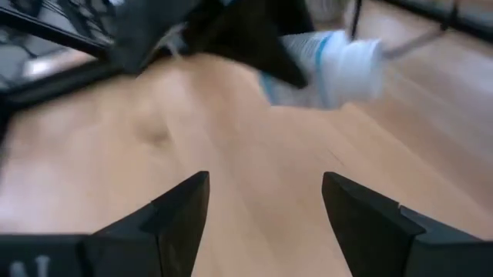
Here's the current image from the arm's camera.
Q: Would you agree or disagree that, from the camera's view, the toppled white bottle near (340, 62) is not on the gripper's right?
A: Disagree
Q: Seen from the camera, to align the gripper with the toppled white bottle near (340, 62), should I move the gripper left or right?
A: Right
